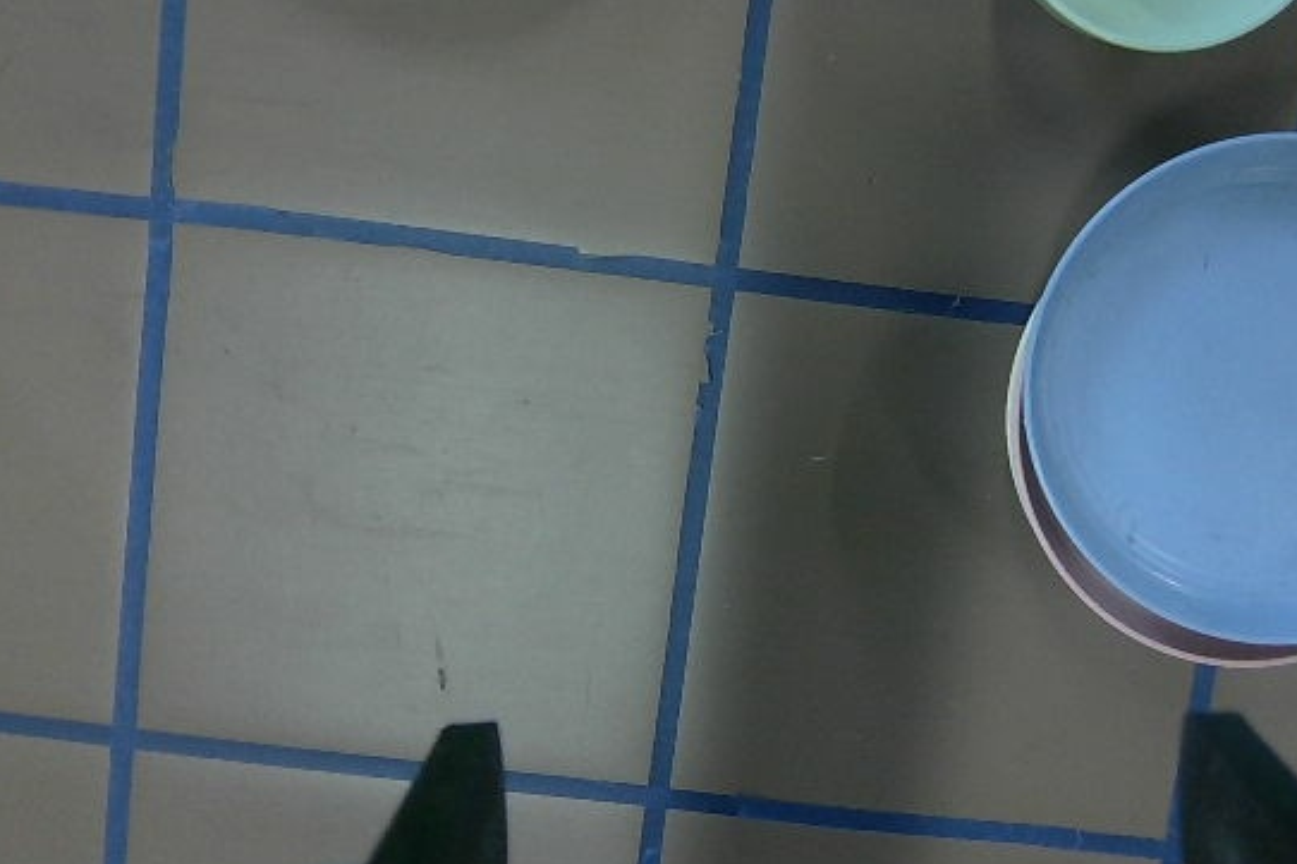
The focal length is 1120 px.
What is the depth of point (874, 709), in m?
0.519
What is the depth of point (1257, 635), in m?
0.471
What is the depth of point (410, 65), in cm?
47.1
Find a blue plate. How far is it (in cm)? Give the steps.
Position in the image: (1264, 388)
Edge pixels: (1265, 135), (1265, 642)
Size in pixels = 642 − 135 = 507 px
Actual size ≈ 21.1 cm
Depth = focal length × actual size ÷ size in pixels = 1120 × 21.1 ÷ 507 = 46.6 cm
